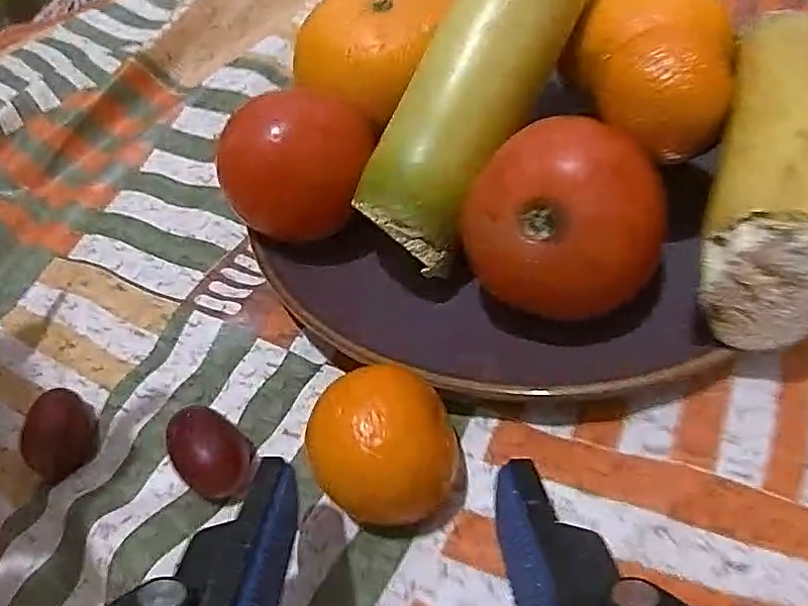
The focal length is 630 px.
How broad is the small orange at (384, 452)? 2.9 centimeters
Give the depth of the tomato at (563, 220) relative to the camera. 13.0 centimeters
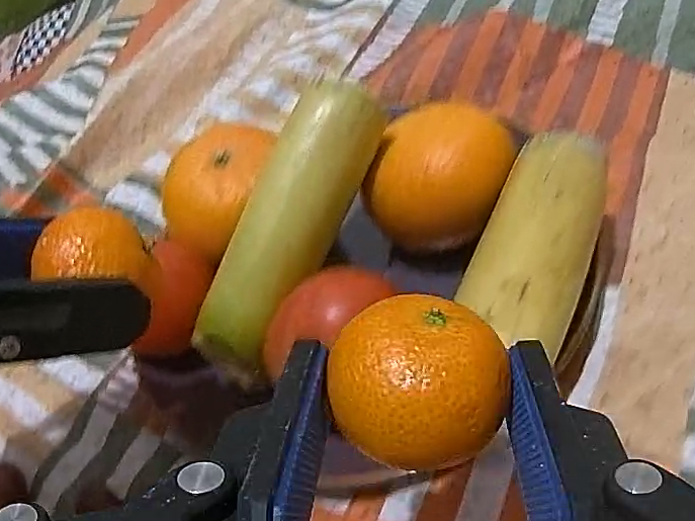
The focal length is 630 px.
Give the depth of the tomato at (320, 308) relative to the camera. 18.8 centimeters
